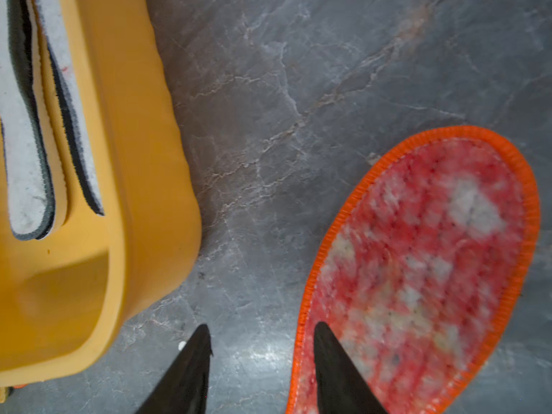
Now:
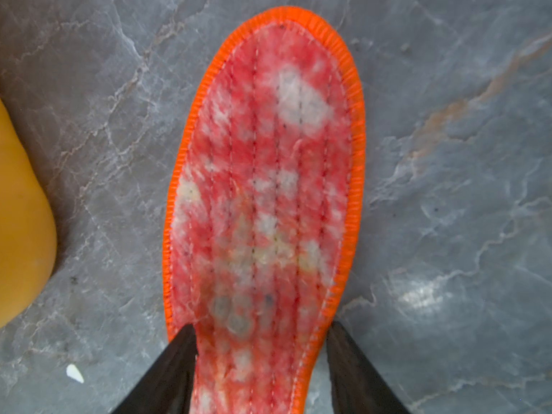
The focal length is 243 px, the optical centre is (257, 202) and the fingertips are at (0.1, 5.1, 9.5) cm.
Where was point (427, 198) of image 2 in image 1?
out of view
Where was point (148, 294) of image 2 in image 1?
[265, 303]
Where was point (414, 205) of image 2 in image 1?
[544, 291]
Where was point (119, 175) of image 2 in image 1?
[260, 202]
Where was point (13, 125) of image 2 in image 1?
[182, 146]
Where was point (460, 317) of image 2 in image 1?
out of view
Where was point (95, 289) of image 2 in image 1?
[218, 287]
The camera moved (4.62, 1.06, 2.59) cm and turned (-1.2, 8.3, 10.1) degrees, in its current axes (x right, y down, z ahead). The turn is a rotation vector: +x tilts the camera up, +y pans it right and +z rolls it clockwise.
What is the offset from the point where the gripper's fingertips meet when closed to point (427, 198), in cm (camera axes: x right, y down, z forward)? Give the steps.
Match in image 1: out of view, so can't triangulate
Depth ≈ 8.4 cm
Right of the camera = (x - centre x) * depth / focal length = (427 - 257) * 8.4 / 243 = 5.9 cm
Down from the camera = (y - centre y) * depth / focal length = (198 - 202) * 8.4 / 243 = -0.1 cm
From the fingertips = (right, down, depth) - fingertips = (5.9, -0.1, 8.4) - (0.1, 5.1, 9.5) = (5.8, -5.2, -1.1) cm
Between the fingers? no
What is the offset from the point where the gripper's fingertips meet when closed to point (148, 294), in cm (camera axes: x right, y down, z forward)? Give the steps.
Match in image 1: (265, 303)
Lens distortion: small
Without the rotation = (265, 303) rotated by (1.2, -8.3, -10.1) degrees = (247, 297)
Disparity in x = 247 - 148 = 99 px
Pixels from centre = 247 - 257 = -10 px
Depth = (focal length * move right - pixels from centre * move ahead) / disparity = (243 * 4.62 - (-10) * 2.59) / 99 = (1122.66 - (-25.9)) / 99 = 1148.56 / 99 = 11.6 cm
Right of the camera ≈ -5.2 cm
Down from the camera ≈ 4.1 cm
From the fingertips = (right, down, depth) - fingertips = (-5.2, 4.1, 11.6) - (0.1, 5.1, 9.5) = (-5.3, -1.0, 2.1) cm
Between the fingers? no
